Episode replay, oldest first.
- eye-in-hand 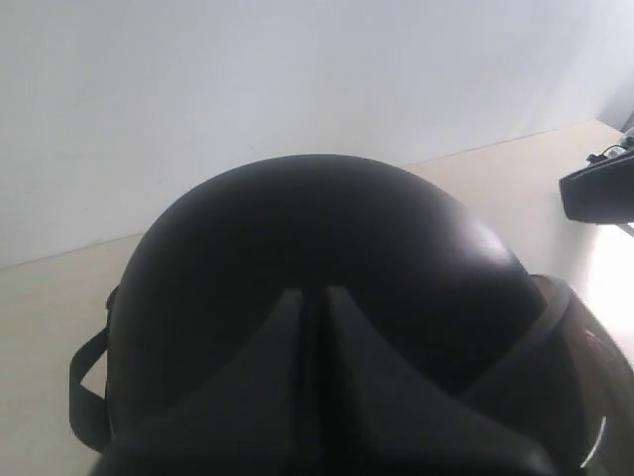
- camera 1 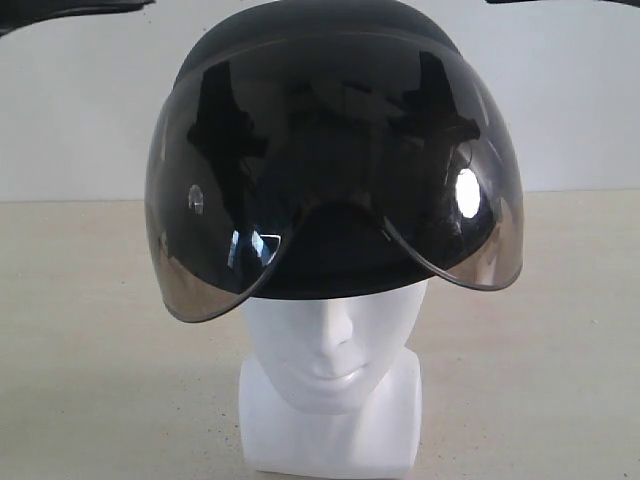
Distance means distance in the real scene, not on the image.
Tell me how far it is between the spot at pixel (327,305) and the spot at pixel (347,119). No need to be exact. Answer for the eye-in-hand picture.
Going straight from the spot at pixel (327,305) to the spot at pixel (347,119) covers 70 centimeters.
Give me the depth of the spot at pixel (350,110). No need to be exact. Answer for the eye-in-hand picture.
The depth at the spot at pixel (350,110) is 77 centimeters.
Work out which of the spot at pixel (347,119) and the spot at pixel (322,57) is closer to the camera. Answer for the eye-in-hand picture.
In the depth comparison of the spot at pixel (347,119) and the spot at pixel (322,57), the closer one is the spot at pixel (322,57).
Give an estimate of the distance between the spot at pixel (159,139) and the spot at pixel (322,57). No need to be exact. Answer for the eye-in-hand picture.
The spot at pixel (159,139) and the spot at pixel (322,57) sit about 25 centimeters from each other.
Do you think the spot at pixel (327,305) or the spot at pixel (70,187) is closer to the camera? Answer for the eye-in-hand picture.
From the camera's viewpoint, the closer of the spot at pixel (327,305) and the spot at pixel (70,187) is the spot at pixel (327,305).
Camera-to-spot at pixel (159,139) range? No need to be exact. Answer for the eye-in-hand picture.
The distance from the camera to the spot at pixel (159,139) is 62 centimeters.
